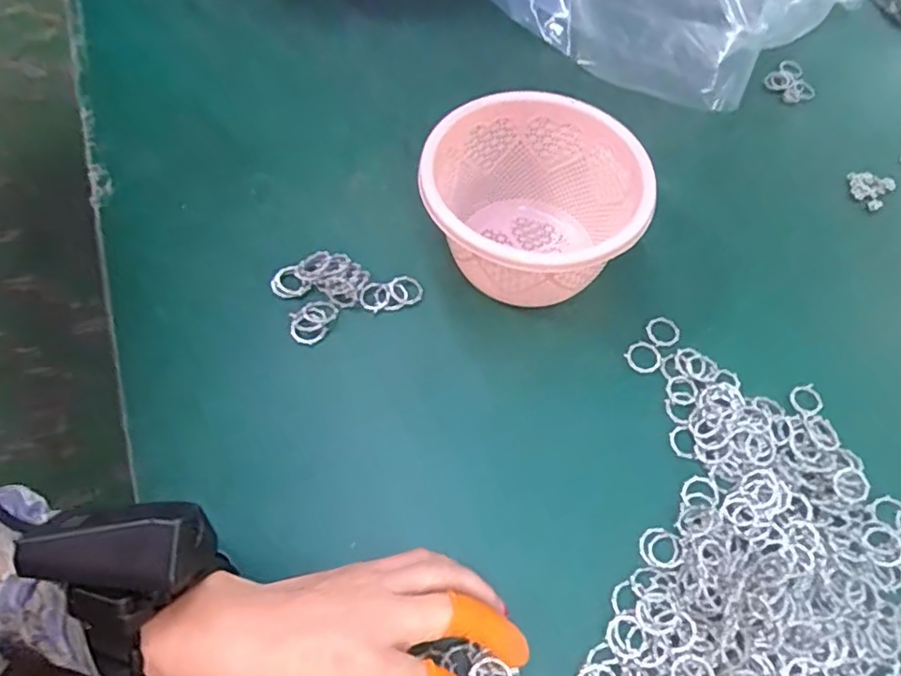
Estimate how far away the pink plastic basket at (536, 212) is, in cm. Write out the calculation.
Opposite edges: (419, 195), (657, 195)
Real size ≈ 16.4 cm
Apparent size = 657 − 419 = 238 px
Focal length ≈ 600 px
Distance from the camera = focal length × real size / apparent size = 600 × 16.4 / 238 = 41.3 cm
